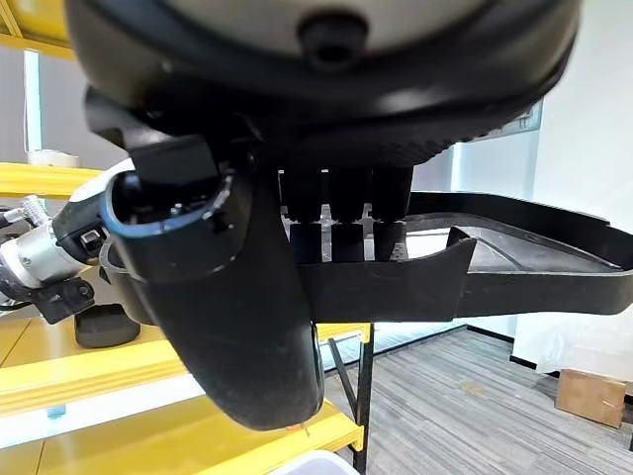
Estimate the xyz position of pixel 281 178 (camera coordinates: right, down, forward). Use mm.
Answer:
(-11, -23, 100)

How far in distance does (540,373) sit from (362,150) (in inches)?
82.37

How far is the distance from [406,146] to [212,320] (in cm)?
6.0

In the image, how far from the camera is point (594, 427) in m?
1.192

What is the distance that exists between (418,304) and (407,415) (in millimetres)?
1409

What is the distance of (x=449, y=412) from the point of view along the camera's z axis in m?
1.291

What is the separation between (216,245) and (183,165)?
0.057 feet

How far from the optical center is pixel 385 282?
97 mm

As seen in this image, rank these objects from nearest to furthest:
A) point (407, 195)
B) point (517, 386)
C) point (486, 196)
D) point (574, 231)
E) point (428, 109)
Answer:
point (428, 109) → point (407, 195) → point (574, 231) → point (486, 196) → point (517, 386)

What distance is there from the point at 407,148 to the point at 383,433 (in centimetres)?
136.7

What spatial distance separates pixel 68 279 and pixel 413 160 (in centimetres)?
33.4

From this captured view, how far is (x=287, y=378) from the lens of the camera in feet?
0.286

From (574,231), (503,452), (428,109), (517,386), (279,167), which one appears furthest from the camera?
(517,386)

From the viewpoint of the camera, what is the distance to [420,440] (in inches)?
44.52

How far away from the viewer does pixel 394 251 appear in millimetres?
110

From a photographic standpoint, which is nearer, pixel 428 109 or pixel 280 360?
pixel 428 109

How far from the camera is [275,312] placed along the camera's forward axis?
0.253 feet

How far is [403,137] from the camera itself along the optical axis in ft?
0.200

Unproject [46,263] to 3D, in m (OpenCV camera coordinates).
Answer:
(-0.237, 0.015, 0.264)

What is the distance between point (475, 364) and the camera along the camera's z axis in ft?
5.501

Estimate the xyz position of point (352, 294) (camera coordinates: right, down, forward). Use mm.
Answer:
(12, 16, 98)

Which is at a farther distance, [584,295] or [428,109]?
[584,295]
